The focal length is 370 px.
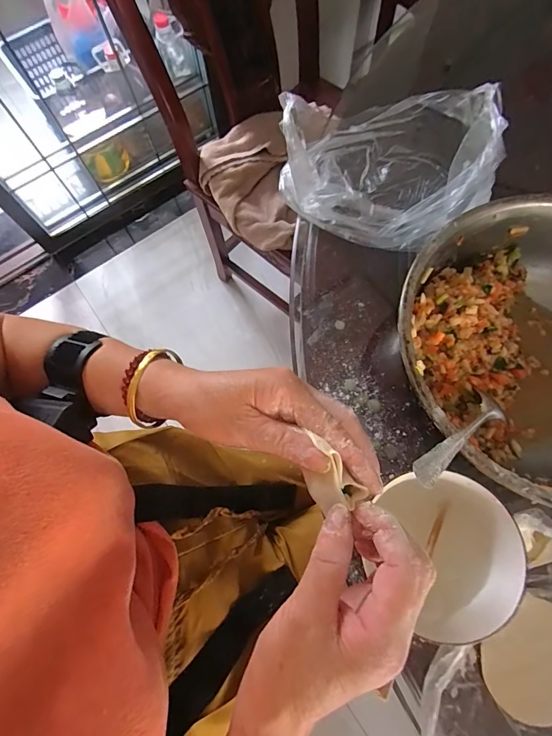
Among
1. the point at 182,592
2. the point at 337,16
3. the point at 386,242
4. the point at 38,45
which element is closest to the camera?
the point at 182,592

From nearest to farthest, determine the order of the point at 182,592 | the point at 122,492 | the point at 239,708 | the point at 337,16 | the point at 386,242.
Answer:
the point at 239,708 < the point at 122,492 < the point at 182,592 < the point at 386,242 < the point at 337,16

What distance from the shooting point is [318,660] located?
171 mm

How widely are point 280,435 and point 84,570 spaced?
0.397 feet

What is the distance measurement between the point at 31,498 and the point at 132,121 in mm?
1331

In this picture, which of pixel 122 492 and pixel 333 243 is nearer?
pixel 122 492

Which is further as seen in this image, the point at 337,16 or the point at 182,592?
the point at 337,16

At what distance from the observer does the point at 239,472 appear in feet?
1.54

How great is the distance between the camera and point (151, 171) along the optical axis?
4.369 ft

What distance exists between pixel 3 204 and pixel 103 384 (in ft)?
3.98

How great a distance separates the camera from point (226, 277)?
1.24 meters

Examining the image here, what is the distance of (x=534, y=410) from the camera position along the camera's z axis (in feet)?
1.11

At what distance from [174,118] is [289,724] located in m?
0.95

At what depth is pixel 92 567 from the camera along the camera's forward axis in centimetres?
19.4

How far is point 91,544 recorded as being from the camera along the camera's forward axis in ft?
0.65

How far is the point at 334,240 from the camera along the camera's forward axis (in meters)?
0.40

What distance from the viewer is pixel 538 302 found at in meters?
0.37

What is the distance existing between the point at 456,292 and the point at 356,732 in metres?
1.12

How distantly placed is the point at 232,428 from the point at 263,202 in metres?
0.66

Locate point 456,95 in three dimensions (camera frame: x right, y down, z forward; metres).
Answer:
(0.184, -0.278, 0.380)

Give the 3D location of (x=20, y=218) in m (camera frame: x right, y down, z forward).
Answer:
(-0.809, -0.474, 1.176)

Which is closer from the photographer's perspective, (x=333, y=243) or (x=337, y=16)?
(x=333, y=243)

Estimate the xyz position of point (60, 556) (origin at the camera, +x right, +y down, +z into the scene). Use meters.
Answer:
(-0.103, 0.091, 0.179)
